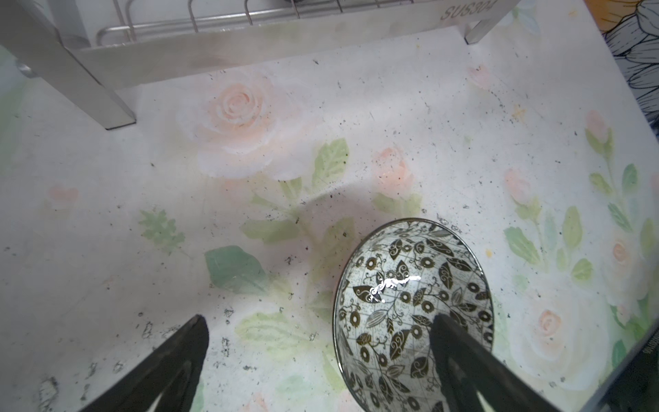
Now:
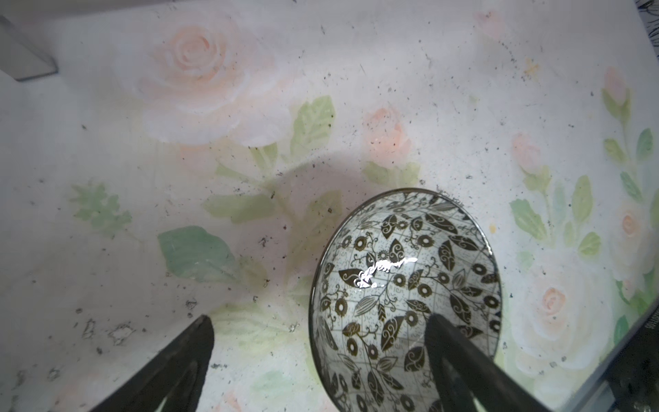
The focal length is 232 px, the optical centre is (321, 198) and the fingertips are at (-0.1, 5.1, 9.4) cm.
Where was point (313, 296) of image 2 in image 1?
[334, 306]
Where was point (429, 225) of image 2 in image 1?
[429, 249]
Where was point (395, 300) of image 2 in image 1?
[402, 315]
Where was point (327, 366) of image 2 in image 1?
[347, 364]
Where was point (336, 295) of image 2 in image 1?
[350, 308]
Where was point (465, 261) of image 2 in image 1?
[461, 281]
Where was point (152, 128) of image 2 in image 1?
[204, 166]
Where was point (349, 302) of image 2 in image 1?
[362, 315]
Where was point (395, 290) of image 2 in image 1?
[402, 306]
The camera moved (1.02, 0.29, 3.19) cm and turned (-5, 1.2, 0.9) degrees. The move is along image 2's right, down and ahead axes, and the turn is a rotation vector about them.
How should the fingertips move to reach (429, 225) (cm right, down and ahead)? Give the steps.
In image 1: (429, 249)
Lens distortion: small
Without the rotation = (429, 249) rotated by (5, -1.2, -0.9) degrees = (422, 226)
Parallax in x = 422 - 429 = -7 px, too small to triangulate
Estimated depth ≈ 15.3 cm
Right of the camera = (x - centre x) × depth / focal length = (429 - 321) × 15.3 / 232 = 7.1 cm
Down from the camera = (y - centre y) × depth / focal length = (225 - 198) × 15.3 / 232 = 1.8 cm
From the fingertips = (right, down, depth) - fingertips = (7.1, 1.8, 15.3) - (-0.1, 5.1, 9.4) = (7.2, -3.3, 5.9) cm
If I closed now, would that point be between the fingertips? no
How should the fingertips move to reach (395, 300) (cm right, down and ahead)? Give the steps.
In image 1: (402, 315)
Lens distortion: small, but non-square pixels can throw off triangulation
Estimated depth ≈ 16.7 cm
Right of the camera ≈ 5.4 cm
Down from the camera ≈ 6.9 cm
From the fingertips = (right, down, depth) - fingertips = (5.4, 6.9, 16.7) - (-0.1, 5.1, 9.4) = (5.5, 1.8, 7.3) cm
If I closed now, would that point be between the fingertips? no
